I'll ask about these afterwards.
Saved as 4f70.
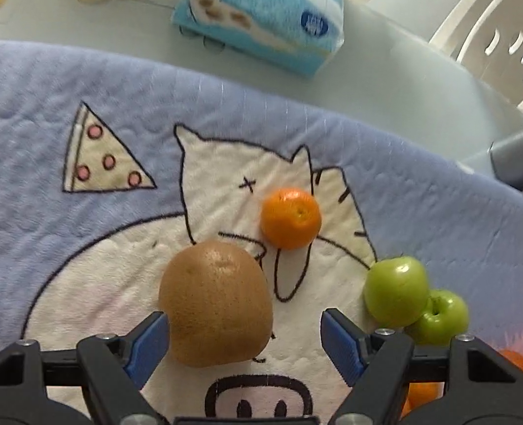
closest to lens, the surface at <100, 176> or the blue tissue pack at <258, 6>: The surface at <100, 176>.
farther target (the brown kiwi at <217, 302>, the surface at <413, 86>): The surface at <413, 86>.
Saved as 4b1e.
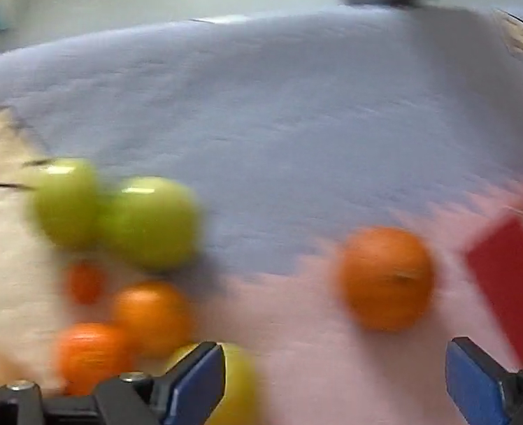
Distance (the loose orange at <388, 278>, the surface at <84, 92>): 220 mm.
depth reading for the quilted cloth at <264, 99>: 339 mm.
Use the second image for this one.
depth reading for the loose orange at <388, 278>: 257 mm.
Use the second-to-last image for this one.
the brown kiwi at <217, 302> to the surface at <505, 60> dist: 684 mm.
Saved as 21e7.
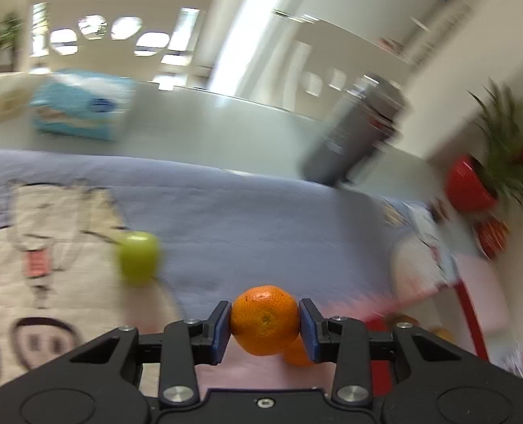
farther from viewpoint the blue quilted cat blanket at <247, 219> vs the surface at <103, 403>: The blue quilted cat blanket at <247, 219>.
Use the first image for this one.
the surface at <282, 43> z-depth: 275 mm.
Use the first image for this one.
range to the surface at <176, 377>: 183 mm.
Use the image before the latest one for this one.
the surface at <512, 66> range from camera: 388 mm.
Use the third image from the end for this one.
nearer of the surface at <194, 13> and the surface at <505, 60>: The surface at <194, 13>.
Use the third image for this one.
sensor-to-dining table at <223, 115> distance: 473 mm.
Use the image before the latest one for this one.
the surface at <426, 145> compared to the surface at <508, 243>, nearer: The surface at <508, 243>.
